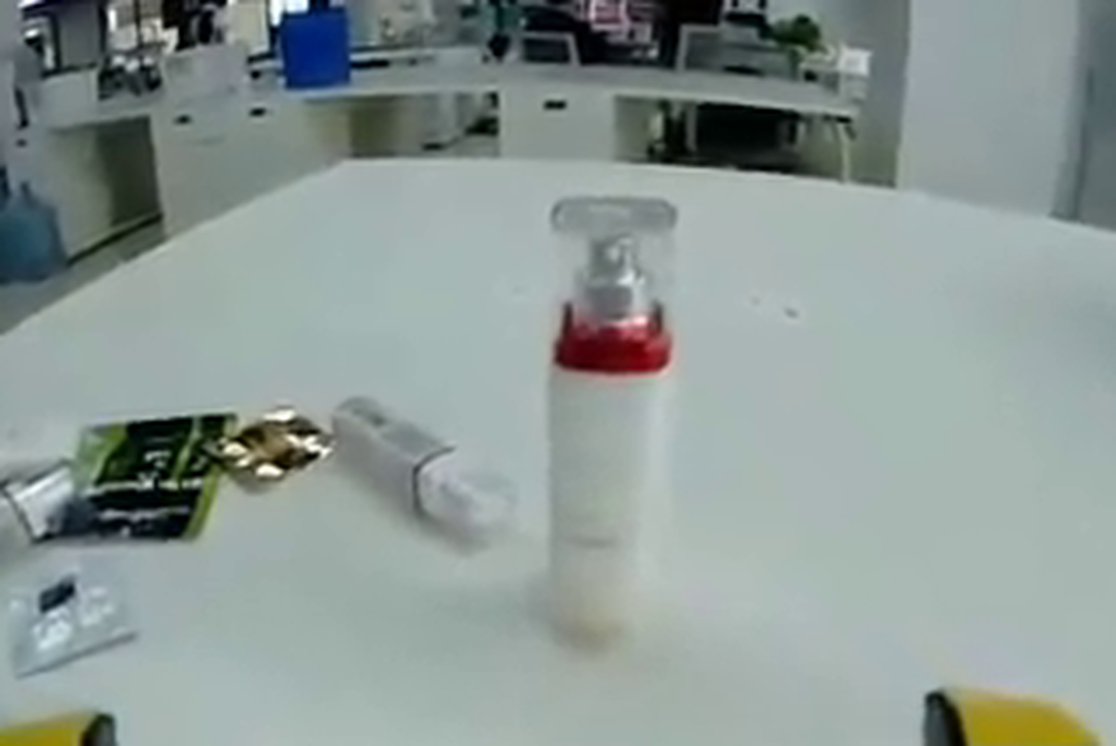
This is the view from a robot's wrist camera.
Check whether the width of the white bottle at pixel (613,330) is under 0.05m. yes
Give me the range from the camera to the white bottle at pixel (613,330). ~0.227m
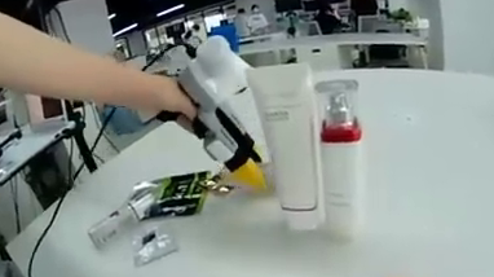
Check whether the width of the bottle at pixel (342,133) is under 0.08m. yes
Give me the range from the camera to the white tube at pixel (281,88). ~0.237m
